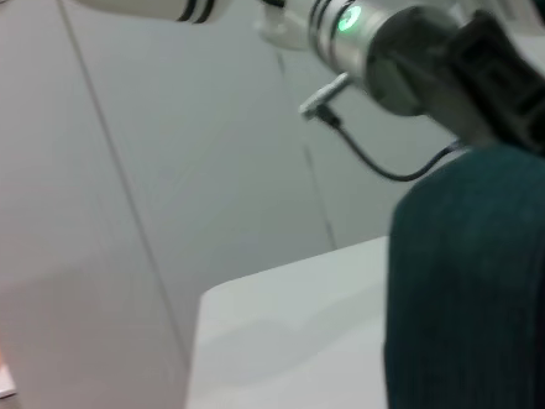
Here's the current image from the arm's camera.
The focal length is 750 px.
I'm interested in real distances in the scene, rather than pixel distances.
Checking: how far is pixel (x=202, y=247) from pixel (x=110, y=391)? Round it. approx 39 centimeters
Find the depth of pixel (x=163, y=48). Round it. About 148 centimeters.
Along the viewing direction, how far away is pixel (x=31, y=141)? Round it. I'd say 155 centimeters.
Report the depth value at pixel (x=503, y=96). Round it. About 29 centimeters from the camera.
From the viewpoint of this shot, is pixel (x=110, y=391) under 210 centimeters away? yes
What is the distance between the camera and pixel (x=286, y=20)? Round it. It's roughly 47 centimeters from the lens.
